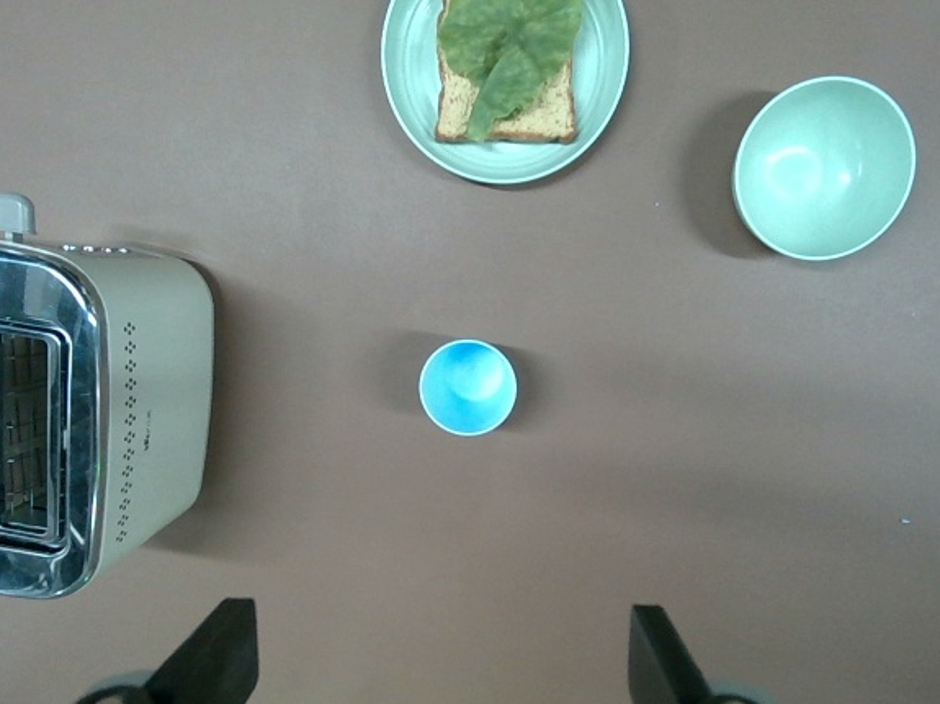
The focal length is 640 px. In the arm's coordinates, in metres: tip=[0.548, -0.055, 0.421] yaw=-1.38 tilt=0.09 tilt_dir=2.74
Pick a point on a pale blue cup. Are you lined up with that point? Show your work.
Pale blue cup: at (466, 387)
Spot straight below the gripper: (495, 393)
Gap right in the image: about -0.027 m
Gap up in the image: about 0.004 m
Image right, in the arm's axes = (cos(yaw), sin(yaw)) = (cos(-1.38), sin(-1.38)) = (0.190, -0.982)
Image up, in the arm's axes = (-sin(yaw), cos(yaw)) = (0.982, 0.190)
Move = gap right * image right + gap up * image up = -0.027 * (0.190, -0.982) + 0.004 * (0.982, 0.190) = (-0.001, 0.027) m
Goal = tip + move = (0.548, -0.055) + (-0.001, 0.027) = (0.547, -0.028) m
Length of the move = sqrt((-0.001)^2 + 0.027^2) = 0.027 m
Lined up (within 0.02 m)? 0.027 >= 0.02, so no
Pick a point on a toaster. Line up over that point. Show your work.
Toaster: at (84, 342)
Spot straight below the gripper: (495, 393)
Gap right in the image: about -0.261 m
Gap up in the image: about 0.065 m
Image right, in the arm's axes = (cos(yaw), sin(yaw)) = (cos(-1.38), sin(-1.38)) = (0.190, -0.982)
Image up, in the arm's axes = (-sin(yaw), cos(yaw)) = (0.982, 0.190)
Move = gap right * image right + gap up * image up = -0.261 * (0.190, -0.982) + 0.065 * (0.982, 0.190) = (0.014, 0.269) m
Goal = tip + move = (0.548, -0.055) + (0.014, 0.269) = (0.562, 0.214) m
Length of the move = sqrt(0.014^2 + 0.269^2) = 0.269 m
Lined up already (within 0.02 m)? 0.269 >= 0.02, so no
